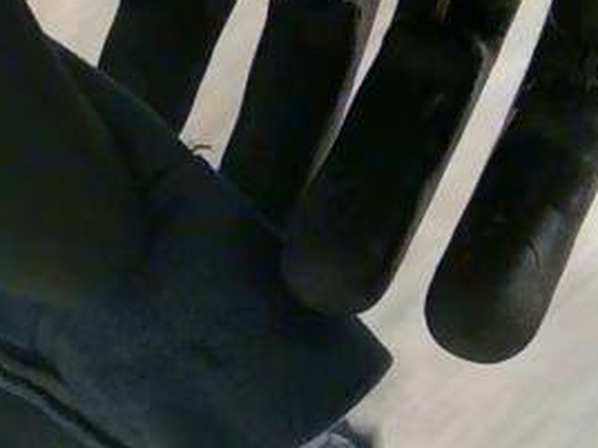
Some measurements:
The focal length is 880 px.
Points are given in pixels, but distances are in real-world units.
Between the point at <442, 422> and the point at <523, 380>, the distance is 2.2 inches.
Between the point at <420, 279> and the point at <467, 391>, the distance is 3.1 inches.
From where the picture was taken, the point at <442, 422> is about 22.0 inches away.
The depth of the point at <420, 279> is 23.2 inches.
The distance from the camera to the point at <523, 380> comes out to 22.2 inches.
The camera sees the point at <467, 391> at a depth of 22.2 inches.
